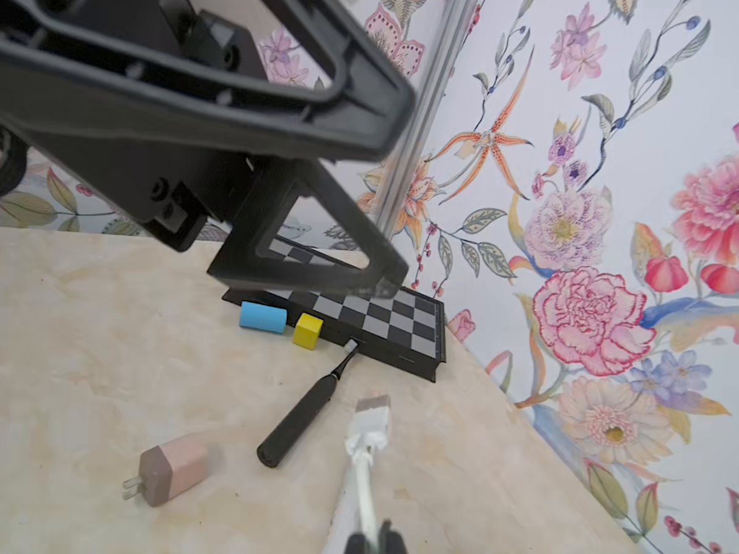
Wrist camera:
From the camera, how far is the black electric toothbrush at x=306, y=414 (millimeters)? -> Roughly 436 mm.
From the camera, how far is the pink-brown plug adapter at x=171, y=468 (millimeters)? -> Roughly 322 mm.
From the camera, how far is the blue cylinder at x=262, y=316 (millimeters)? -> Roughly 527 mm.
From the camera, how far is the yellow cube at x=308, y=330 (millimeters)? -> Roughly 533 mm.
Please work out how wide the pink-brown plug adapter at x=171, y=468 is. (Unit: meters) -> About 0.040 m.
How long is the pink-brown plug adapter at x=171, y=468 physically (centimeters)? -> Estimated 7.4 cm.
